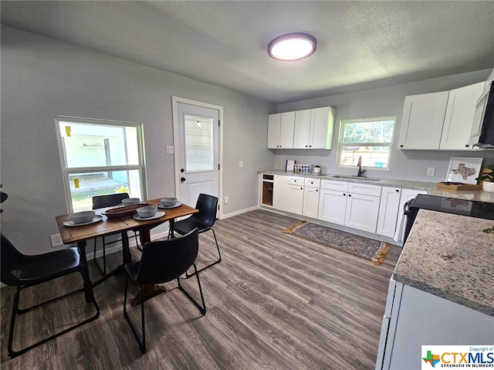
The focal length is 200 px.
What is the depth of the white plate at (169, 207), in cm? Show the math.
Opposite edges: (156, 206), (183, 204)
Actual size ≈ 27.8 cm
Apparent size = sqrt((183 - 156)^2 + (206 - 204)^2) = 27 px
Depth = focal length * actual size / apparent size = 200 * 27.8 / 27 = 205.9 cm
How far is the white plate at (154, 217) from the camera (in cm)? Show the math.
Opposite edges: (133, 218), (165, 213)
Actual size ≈ 28.5 cm
Apparent size = sqrt((165 - 133)^2 + (218 - 213)^2) = 32 px
Depth = focal length * actual size / apparent size = 200 * 28.5 / 32 = 178.1 cm
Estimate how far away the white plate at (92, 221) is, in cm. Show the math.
Opposite edges: (63, 224), (103, 218)
Actual size ≈ 32.8 cm
Apparent size = sqrt((103 - 63)^2 + (224 - 218)^2) = 40 px
Depth = focal length * actual size / apparent size = 200 * 32.8 / 40 = 164.0 cm
